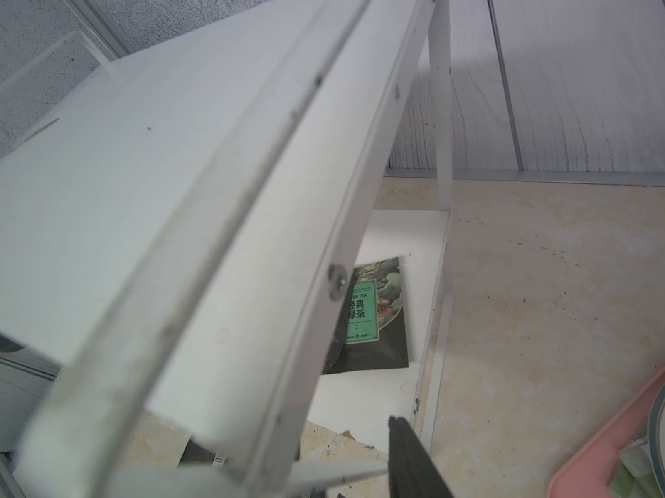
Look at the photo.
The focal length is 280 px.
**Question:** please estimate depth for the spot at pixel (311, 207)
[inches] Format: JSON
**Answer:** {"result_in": 2.5}

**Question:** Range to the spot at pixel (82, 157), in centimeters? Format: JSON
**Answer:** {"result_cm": 12.7}

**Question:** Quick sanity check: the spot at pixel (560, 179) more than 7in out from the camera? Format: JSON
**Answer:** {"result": true}

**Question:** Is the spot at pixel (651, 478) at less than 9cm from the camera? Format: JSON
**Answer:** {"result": false}

